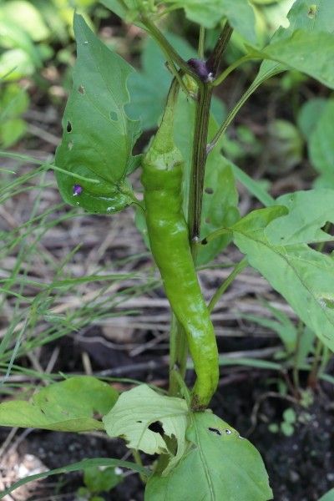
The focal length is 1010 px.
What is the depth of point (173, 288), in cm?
49.8
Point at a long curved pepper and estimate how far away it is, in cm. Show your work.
Pixel: (179, 252)
Opposite edges: (171, 84), (206, 405)
Size in the image = √((206 - 171)² + (405 - 84)²) = 323 px
Real size ≈ 15.6 cm
Distance from the camera = focal length · real size / size in the image = 1010 · 15.6 / 323 = 48.8 cm
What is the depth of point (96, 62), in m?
0.47
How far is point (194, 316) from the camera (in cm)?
49.9
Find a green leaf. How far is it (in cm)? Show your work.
Pixel: (96, 129)
Opposite edges: (81, 17), (99, 212)
Size in the image = √((99 - 81)² + (212 - 17)²) = 196 px
Real size ≈ 9.3 cm
Distance from the camera = focal length · real size / size in the image = 1010 · 9.3 / 196 = 47.9 cm
